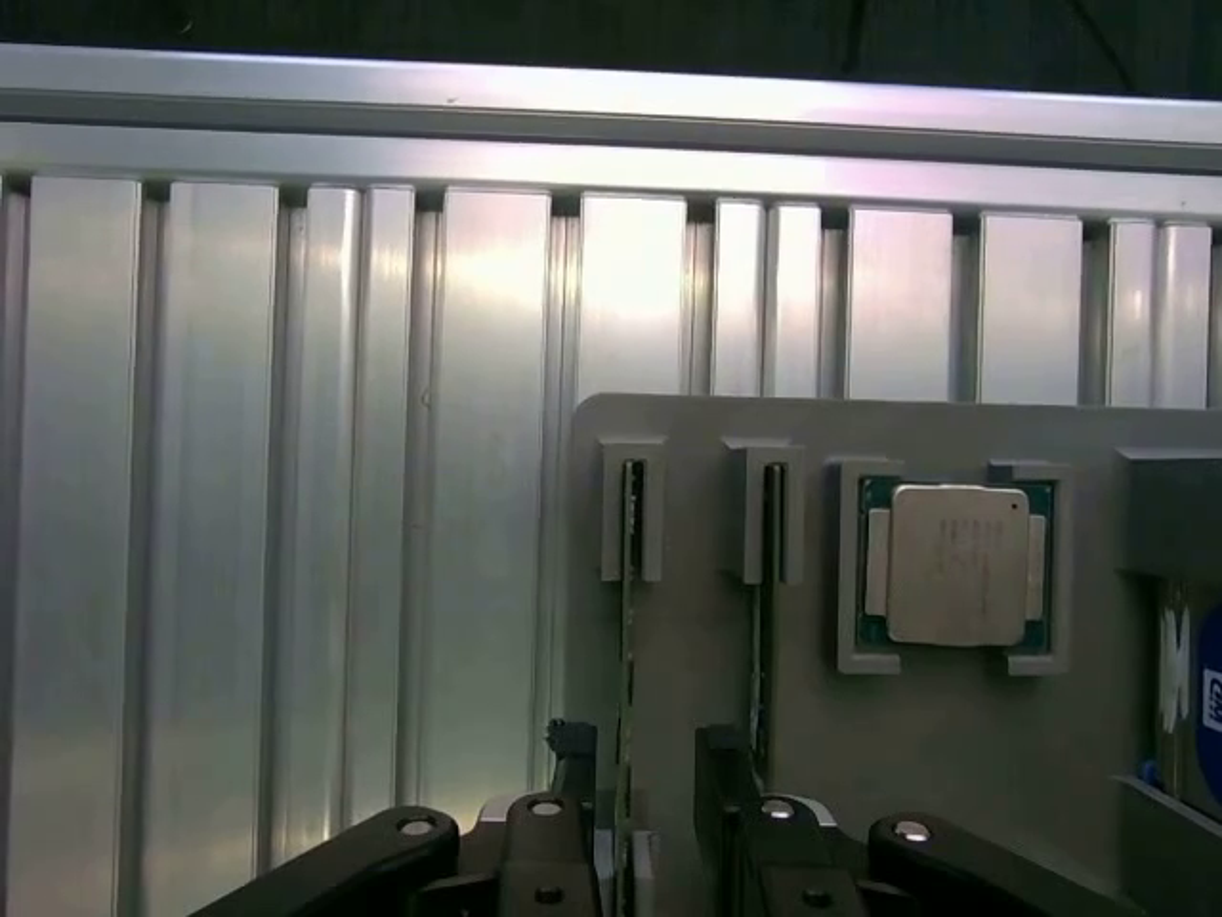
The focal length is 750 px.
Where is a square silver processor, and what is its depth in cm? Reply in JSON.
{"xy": [957, 572], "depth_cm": 20.1}
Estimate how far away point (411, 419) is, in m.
0.220
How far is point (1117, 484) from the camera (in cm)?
21.6
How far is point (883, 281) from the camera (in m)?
0.223
